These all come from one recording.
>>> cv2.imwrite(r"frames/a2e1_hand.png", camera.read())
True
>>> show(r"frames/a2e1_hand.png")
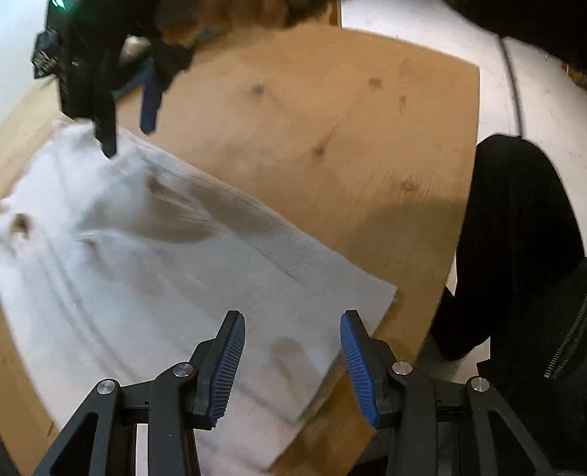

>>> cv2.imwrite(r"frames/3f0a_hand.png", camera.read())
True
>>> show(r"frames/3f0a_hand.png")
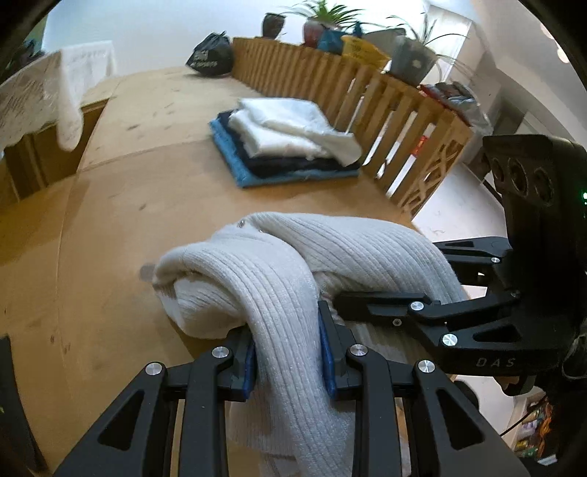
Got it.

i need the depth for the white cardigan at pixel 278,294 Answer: 10.0 cm
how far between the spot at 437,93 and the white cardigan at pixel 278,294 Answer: 64.3 cm
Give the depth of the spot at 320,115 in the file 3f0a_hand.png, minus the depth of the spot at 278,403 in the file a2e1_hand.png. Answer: 35.4 cm
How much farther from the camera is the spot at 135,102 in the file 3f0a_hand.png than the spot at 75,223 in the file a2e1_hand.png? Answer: 36.0 cm
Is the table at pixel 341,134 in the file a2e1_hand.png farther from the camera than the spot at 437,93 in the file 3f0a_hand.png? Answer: no
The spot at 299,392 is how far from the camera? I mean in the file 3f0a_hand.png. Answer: 8.1 cm
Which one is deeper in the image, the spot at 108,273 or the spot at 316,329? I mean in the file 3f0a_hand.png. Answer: the spot at 108,273
